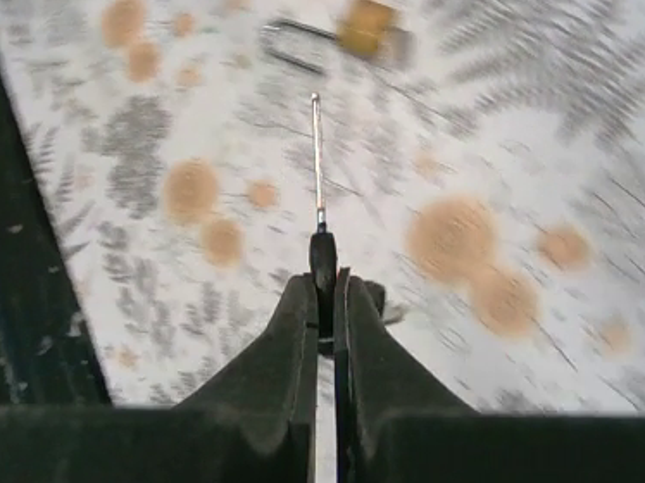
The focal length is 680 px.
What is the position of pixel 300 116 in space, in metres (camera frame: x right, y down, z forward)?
(-0.013, -0.073, 0.394)

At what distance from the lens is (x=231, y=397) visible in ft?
0.273

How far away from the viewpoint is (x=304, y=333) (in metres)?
0.109

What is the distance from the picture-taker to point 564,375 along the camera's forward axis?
0.311m

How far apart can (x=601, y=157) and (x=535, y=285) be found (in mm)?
68

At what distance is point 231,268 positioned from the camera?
40.3cm

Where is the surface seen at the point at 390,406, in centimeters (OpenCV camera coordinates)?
(0.8, 1.9, 8.0)

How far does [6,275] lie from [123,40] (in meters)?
0.189

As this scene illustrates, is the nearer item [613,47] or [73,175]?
[613,47]

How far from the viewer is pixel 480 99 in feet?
1.133

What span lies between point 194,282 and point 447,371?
6.48 inches

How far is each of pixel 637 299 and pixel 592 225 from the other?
0.039 meters

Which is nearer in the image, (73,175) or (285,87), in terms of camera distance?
(285,87)

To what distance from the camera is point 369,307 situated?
12.3cm

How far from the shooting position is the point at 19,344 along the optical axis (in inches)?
18.82

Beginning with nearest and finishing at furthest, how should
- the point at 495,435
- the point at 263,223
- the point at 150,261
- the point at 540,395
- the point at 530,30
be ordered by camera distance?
the point at 495,435, the point at 540,395, the point at 530,30, the point at 263,223, the point at 150,261

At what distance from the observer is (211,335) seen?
404 mm

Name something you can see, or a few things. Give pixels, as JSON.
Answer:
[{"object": "key", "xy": [319, 188]}]
